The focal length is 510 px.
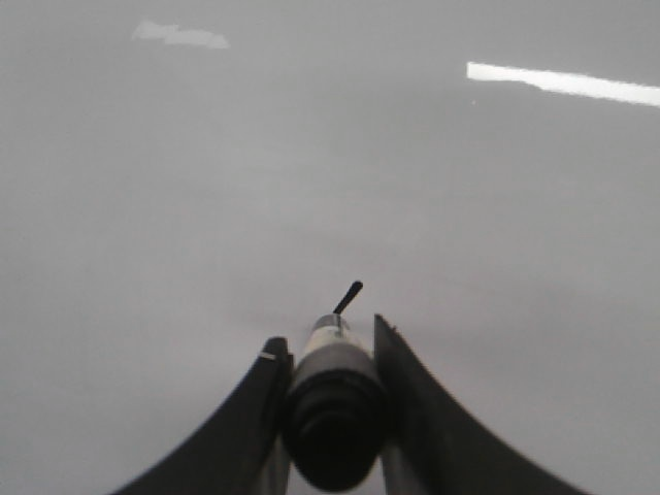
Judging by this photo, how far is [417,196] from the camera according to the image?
7.80 inches

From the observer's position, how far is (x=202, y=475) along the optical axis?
0.215 ft

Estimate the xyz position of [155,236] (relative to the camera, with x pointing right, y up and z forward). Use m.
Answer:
(-0.080, -0.001, 0.237)

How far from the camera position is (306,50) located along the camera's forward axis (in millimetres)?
198

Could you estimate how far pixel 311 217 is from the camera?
212mm

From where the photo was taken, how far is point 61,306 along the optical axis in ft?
0.869

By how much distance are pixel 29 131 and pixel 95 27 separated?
6.3cm

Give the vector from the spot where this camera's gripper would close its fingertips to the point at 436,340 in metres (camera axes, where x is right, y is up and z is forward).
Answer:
(0.042, -0.011, 0.093)

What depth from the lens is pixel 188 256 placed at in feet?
0.770

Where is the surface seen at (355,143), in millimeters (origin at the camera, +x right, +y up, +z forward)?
(11, 36, 201)

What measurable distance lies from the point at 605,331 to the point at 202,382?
0.586 ft

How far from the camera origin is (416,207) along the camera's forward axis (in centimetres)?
19.9

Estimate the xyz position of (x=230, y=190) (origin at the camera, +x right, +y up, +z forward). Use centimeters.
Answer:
(-4.2, 2.0, 22.0)

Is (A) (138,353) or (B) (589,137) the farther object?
(A) (138,353)

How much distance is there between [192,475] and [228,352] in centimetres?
18.1

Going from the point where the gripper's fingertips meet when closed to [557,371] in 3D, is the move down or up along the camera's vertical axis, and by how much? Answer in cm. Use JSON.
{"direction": "down", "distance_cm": 2.1}

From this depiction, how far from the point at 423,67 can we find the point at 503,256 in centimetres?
7.7

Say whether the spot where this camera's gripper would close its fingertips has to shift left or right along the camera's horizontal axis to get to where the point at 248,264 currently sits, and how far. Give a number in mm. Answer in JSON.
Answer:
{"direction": "left", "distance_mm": 38}

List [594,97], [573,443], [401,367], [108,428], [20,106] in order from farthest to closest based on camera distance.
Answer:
[108,428] > [20,106] > [573,443] > [594,97] > [401,367]

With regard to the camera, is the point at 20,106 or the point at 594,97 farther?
the point at 20,106

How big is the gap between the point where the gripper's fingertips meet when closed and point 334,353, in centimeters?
1.7

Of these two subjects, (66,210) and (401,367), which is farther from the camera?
(66,210)

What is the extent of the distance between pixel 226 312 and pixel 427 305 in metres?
0.093

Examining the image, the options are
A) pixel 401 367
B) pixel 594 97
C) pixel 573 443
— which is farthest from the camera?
pixel 573 443

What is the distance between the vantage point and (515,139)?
0.603ft

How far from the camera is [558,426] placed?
0.204m

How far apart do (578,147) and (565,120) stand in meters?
0.011
